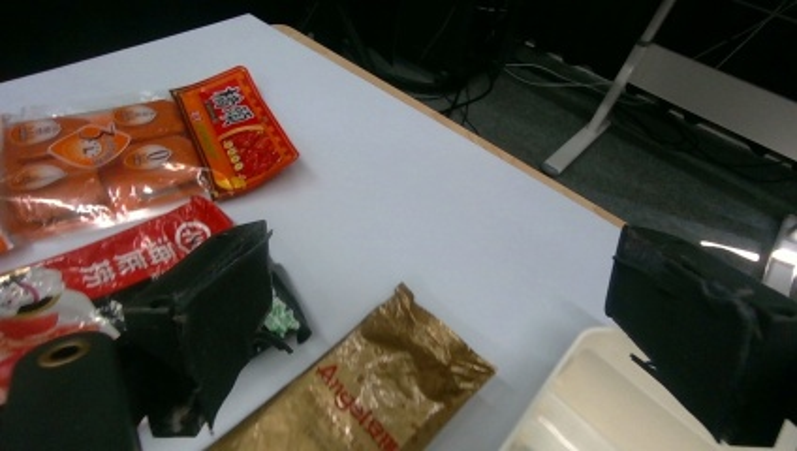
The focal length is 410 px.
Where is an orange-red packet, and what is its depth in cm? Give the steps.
Location: (247, 151)
Edge pixels: (197, 145), (272, 115)
Span in the image = √((272 - 197)² + (145 - 115)²) = 81 px
Actual span ≈ 8.4 cm
Distance from the camera = focal length · actual span / span in the image = 410 · 8.4 / 81 = 42.5 cm
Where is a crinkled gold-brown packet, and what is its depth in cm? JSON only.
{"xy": [380, 393], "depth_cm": 25.1}
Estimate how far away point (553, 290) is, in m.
0.36
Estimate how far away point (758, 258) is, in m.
1.35
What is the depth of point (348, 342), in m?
0.27
